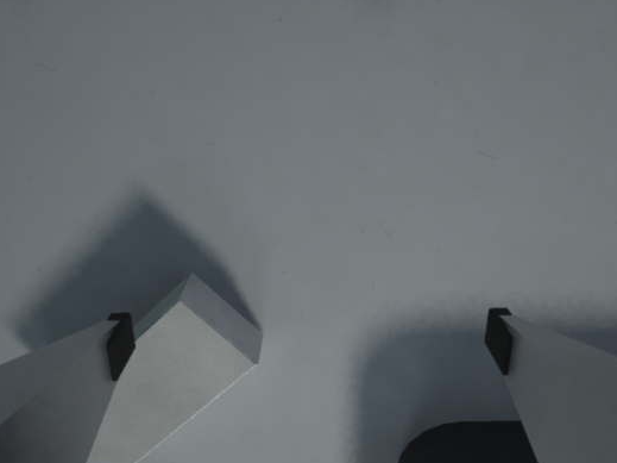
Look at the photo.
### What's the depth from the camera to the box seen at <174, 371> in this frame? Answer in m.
It's 0.207 meters away.

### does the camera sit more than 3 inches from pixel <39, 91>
Yes.

